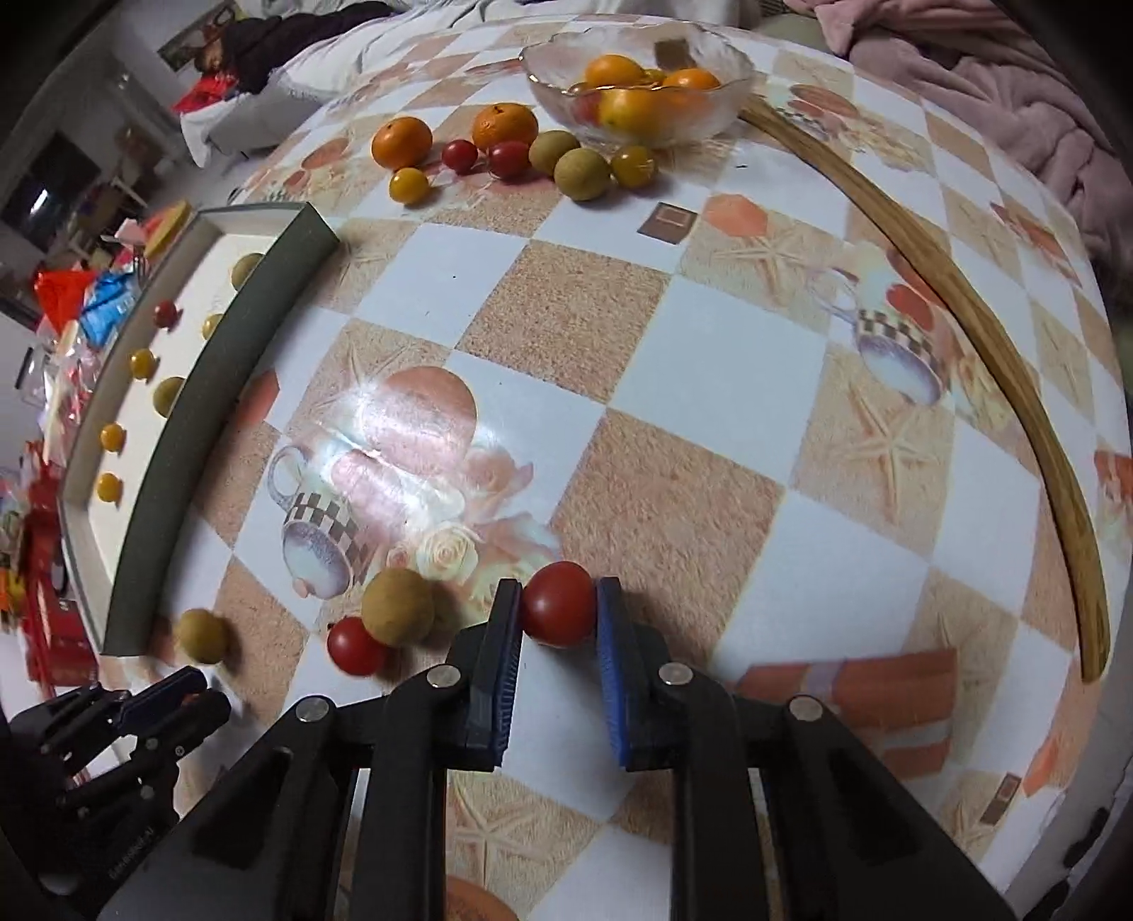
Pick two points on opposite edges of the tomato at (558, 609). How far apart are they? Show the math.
Actual span ≈ 2.3 cm
Opposite edges: (558, 562), (558, 646)
Span in the image = 646 − 562 = 84 px
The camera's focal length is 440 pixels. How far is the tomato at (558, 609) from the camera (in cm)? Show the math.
Distance = focal length × actual span / span in the image = 440 × 2.3 / 84 = 12.0 cm
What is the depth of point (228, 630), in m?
0.156
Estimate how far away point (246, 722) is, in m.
0.143
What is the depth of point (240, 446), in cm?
17.8
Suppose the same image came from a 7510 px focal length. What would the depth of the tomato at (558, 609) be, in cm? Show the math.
Distance = focal length × actual span / span in the image = 7510 × 2.3 / 84 = 205.6 cm
